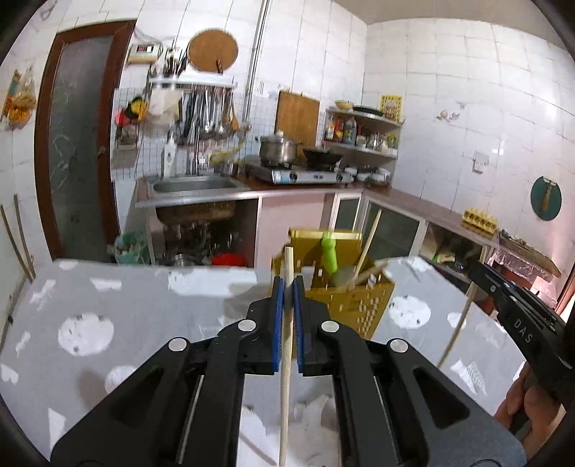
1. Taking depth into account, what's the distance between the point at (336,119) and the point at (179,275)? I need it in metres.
about 1.99m
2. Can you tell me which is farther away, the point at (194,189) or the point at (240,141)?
the point at (240,141)
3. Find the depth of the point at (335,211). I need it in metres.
about 1.54m
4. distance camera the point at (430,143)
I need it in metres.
about 1.59m
